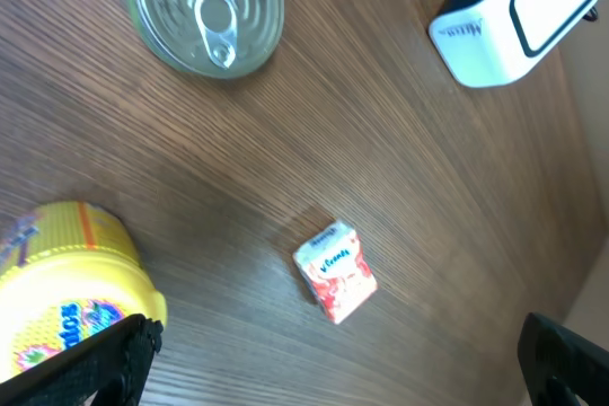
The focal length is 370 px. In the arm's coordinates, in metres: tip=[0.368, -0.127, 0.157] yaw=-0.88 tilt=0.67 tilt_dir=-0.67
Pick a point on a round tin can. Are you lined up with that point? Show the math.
Round tin can: pixel (214, 37)
Spot straight below the gripper: (164, 186)
Offset right in the image ≈ 0.028 m
Offset up in the image ≈ 0.084 m
Image right, in the arm's axes = (cos(yaw), sin(yaw)) = (cos(-0.88), sin(-0.88)) = (0.637, -0.771)
Image up, in the arm's axes = (-sin(yaw), cos(yaw)) = (0.771, 0.637)
Move = offset right · image right + offset up · image up = 0.028 · (0.637, -0.771) + 0.084 · (0.771, 0.637) = (0.083, 0.032) m
New position = tip + move = (0.368, -0.127) + (0.083, 0.032) = (0.451, -0.095) m
Distance to move = √(0.083² + 0.032²) = 0.089 m
Lined up (within 0.02 m)? 0.089 ≥ 0.02, so no
